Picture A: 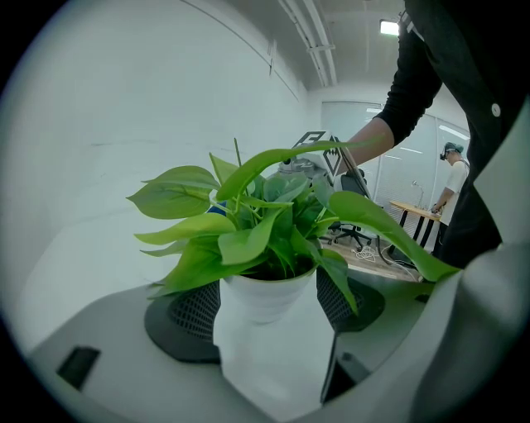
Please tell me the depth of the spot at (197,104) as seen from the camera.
0.54 m
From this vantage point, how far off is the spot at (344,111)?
1.60 m
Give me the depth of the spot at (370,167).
1.68 m
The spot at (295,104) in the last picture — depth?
1.47 m
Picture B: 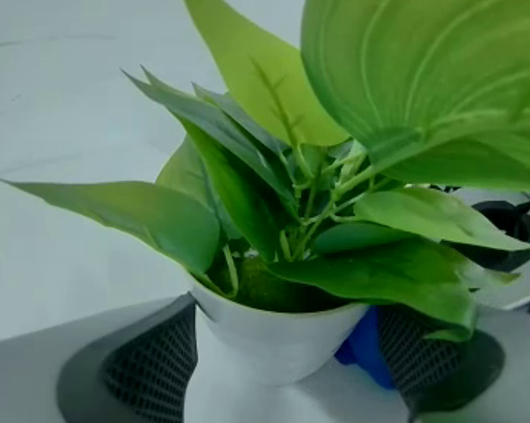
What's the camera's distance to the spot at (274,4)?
0.73 m
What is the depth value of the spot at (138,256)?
0.36 m
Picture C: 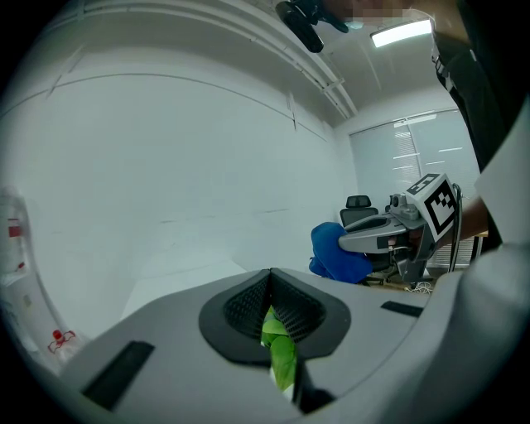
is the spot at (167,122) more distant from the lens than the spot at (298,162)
no
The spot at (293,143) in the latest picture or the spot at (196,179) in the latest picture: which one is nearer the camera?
the spot at (196,179) in the latest picture
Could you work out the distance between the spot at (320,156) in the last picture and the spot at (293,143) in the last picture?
0.58 m
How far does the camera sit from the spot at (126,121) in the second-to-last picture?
0.59 m
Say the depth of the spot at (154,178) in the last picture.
0.54 m
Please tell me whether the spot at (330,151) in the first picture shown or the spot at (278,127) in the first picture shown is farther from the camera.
the spot at (278,127) in the first picture shown
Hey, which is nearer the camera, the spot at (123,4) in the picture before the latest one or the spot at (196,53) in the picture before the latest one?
the spot at (123,4) in the picture before the latest one
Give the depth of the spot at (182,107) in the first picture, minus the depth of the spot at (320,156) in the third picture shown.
-1.11 m
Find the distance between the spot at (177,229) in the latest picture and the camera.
0.62 m
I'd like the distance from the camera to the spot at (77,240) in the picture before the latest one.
0.39 m
